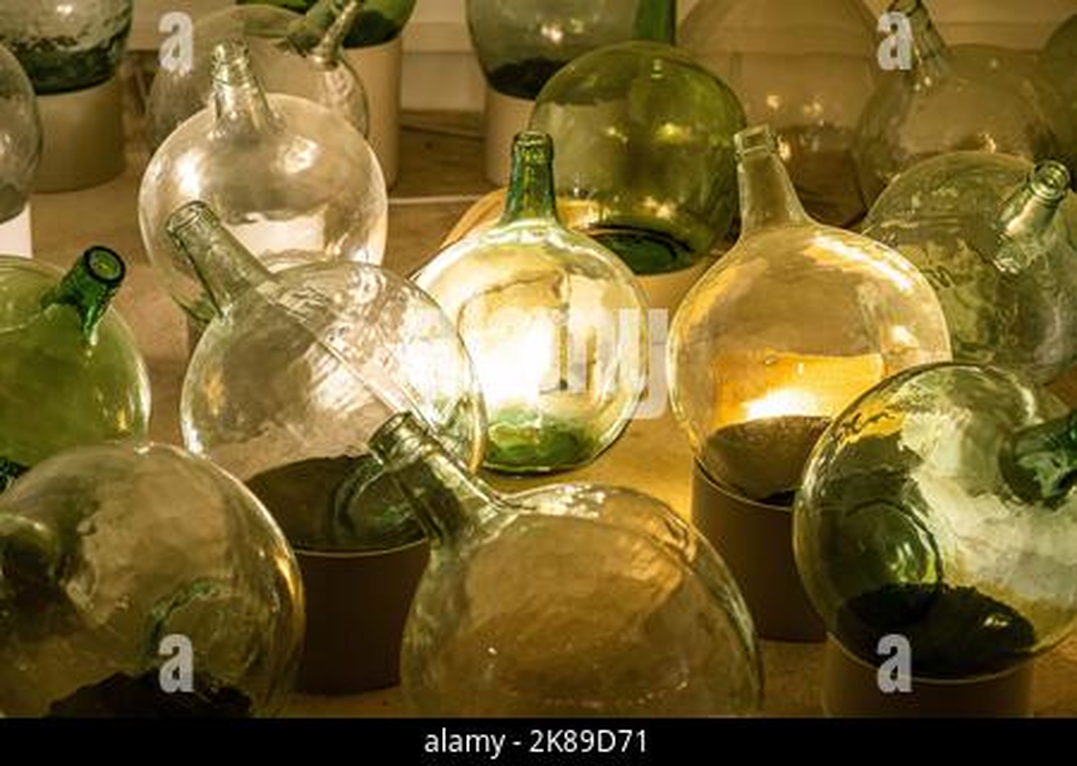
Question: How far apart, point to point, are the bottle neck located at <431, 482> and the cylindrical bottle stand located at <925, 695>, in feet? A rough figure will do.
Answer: 2

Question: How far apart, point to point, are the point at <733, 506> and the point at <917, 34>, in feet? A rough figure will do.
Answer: 3

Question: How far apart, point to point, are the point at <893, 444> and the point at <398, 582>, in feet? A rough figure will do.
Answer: 2

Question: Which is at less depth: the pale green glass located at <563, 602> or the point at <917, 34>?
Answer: pale green glass located at <563, 602>

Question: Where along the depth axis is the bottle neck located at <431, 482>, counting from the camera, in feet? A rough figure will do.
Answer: 11

